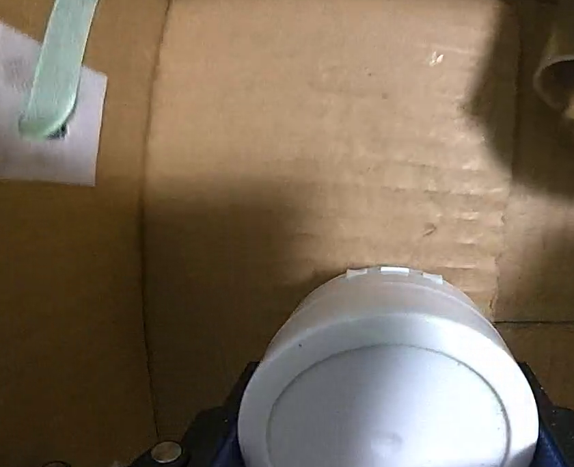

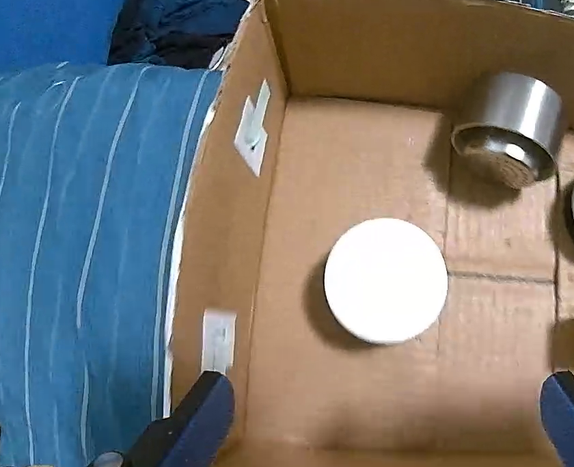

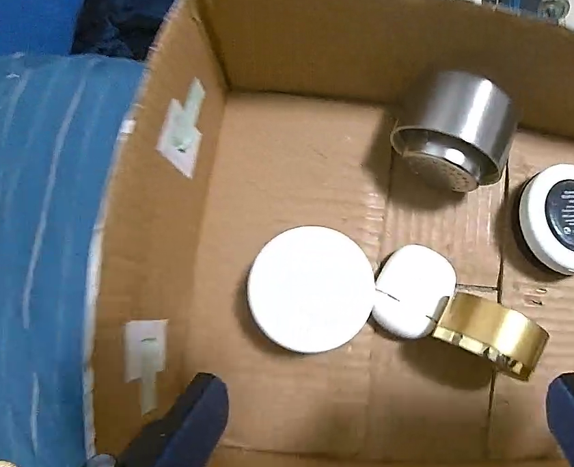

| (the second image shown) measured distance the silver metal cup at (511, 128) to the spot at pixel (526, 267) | 0.099 m |
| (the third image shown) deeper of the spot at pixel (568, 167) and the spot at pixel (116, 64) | the spot at pixel (116, 64) |
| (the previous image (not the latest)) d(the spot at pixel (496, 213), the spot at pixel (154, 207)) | 0.239 m |
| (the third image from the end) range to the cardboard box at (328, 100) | 0.123 m |
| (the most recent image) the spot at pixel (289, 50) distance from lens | 0.233 m |
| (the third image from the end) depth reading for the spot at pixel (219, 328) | 0.134 m |
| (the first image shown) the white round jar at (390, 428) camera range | 0.080 m |
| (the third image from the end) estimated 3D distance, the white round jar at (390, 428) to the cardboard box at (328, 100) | 0.093 m |
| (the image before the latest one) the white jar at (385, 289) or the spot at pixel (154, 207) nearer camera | the white jar at (385, 289) |
